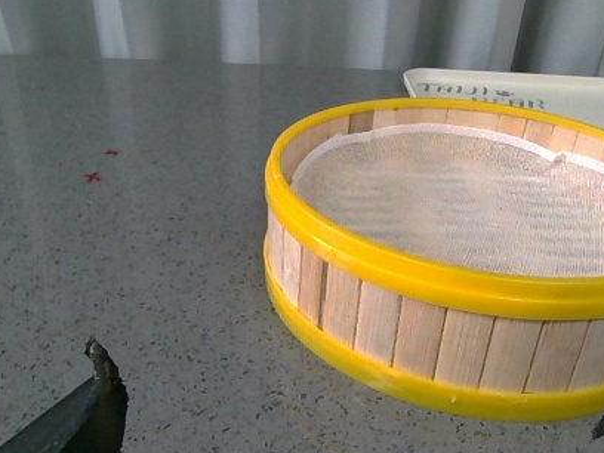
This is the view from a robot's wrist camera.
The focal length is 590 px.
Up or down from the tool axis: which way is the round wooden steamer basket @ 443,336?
Move the gripper down.
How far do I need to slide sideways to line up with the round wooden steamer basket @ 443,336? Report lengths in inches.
1.6 in right, more or less.
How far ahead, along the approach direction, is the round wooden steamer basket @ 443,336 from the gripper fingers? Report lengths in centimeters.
Still 10.2 cm.
